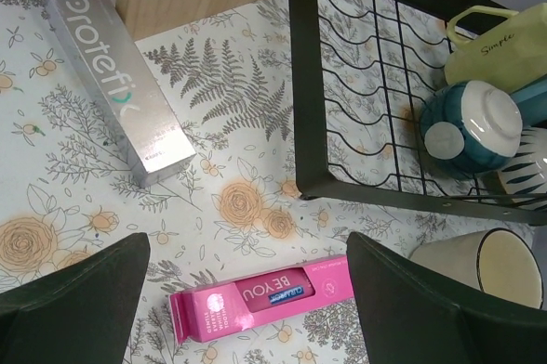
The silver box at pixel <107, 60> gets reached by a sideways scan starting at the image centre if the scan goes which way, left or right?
Left.
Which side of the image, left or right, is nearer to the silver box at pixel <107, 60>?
Left.
